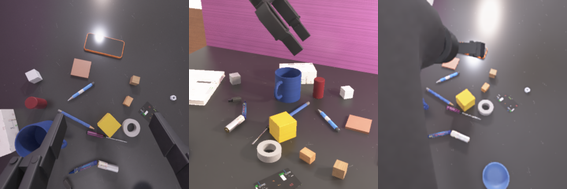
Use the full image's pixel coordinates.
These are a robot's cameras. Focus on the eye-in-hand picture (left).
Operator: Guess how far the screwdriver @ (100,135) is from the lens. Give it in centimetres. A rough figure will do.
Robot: 34 centimetres from the camera.
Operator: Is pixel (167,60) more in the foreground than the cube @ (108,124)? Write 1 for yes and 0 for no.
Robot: 0
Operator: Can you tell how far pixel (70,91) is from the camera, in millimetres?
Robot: I'd say 370 millimetres.
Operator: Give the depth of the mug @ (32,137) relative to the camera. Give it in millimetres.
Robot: 333 millimetres from the camera.
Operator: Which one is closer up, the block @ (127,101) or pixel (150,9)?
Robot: That would be the block @ (127,101).
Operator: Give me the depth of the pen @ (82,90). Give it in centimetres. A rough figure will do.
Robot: Depth: 36 centimetres.
